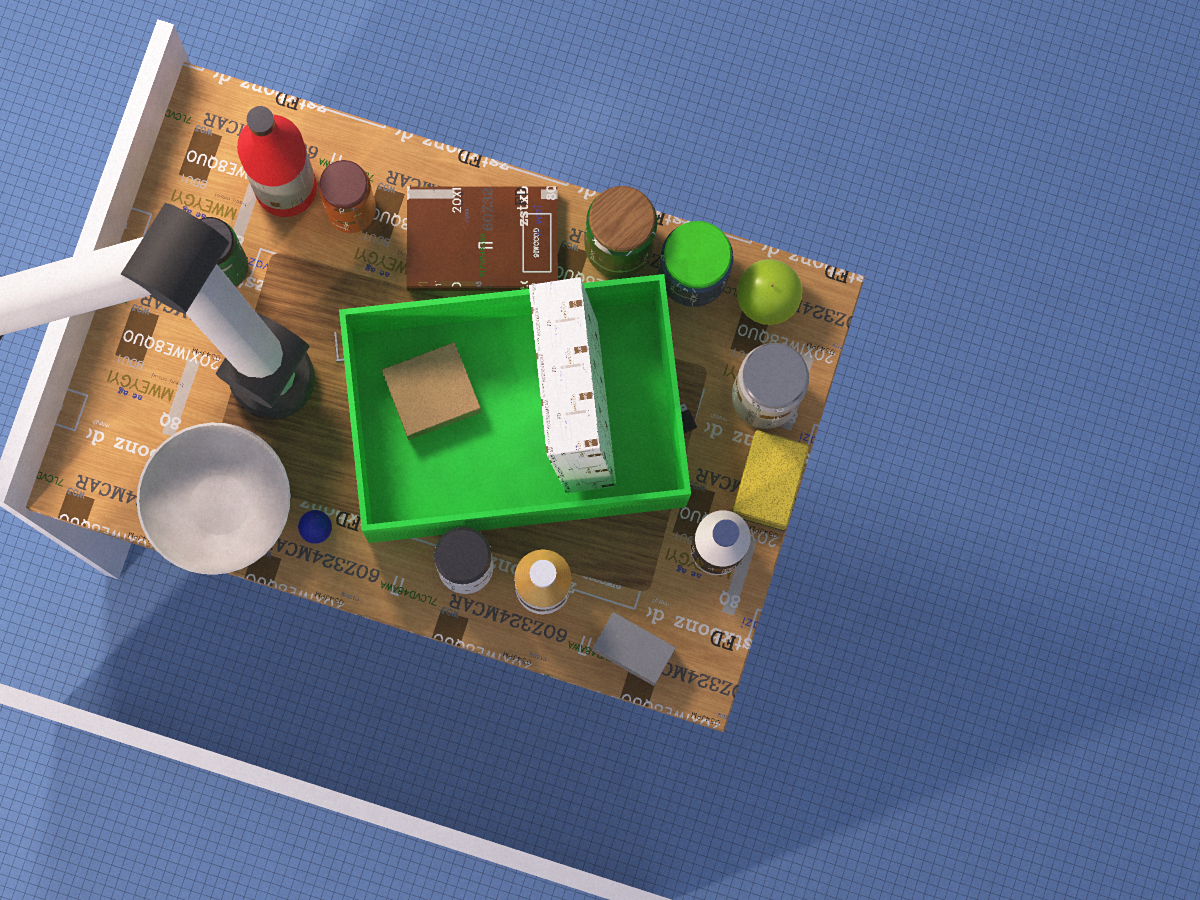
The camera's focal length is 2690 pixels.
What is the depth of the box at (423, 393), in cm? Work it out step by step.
Physical size ≈ 9.1 cm
Opposite edges: (395, 404), (467, 377)
Apparent size = √((467 − 395)² + (404 − 377)²) = 77 px
Depth = focal length × physical size / apparent size = 2690 × 9.1 / 77 = 317.9 cm
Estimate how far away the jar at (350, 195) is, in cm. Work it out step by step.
Physical size ≈ 5.9 cm
Opposite edges: (322, 202), (371, 190)
Apparent size = √((371 − 322)² + (202 − 190)²) = 50 px
Depth = focal length × physical size / apparent size = 2690 × 5.9 / 50 = 317.4 cm
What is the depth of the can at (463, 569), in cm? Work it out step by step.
Physical size ≈ 7.9 cm
Opposite edges: (463, 527), (463, 593)
Apparent size = 593 − 527 = 66 px
Depth = focal length × physical size / apparent size = 2690 × 7.9 / 66 = 322.0 cm
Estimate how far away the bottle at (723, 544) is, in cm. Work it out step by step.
Physical size ≈ 6.2 cm
Opposite edges: (696, 530), (744, 555)
Apparent size = √((744 − 696)² + (555 − 530)²) = 54 px
Depth = focal length × physical size / apparent size = 2690 × 6.2 / 54 = 308.9 cm
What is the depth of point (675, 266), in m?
3.152
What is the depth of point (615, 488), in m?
3.214
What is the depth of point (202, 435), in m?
3.178
